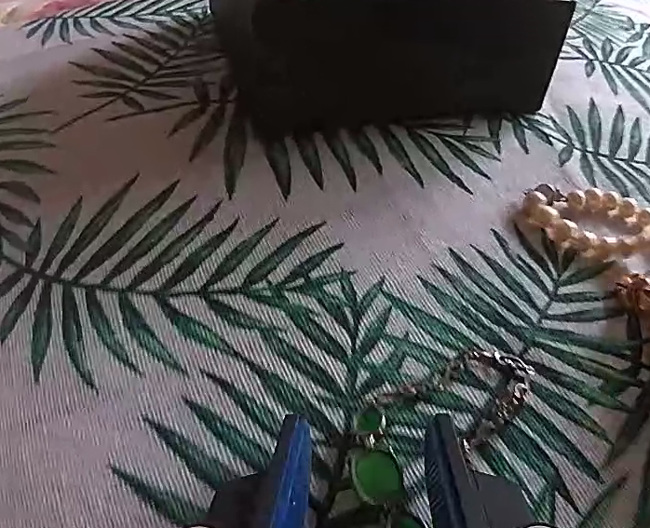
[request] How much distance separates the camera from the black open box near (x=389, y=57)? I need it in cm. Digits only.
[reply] 19.4
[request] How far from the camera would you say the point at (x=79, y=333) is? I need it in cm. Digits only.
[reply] 14.7
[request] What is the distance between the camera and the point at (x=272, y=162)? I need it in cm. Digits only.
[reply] 19.9
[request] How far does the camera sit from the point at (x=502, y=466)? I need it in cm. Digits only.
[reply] 12.8
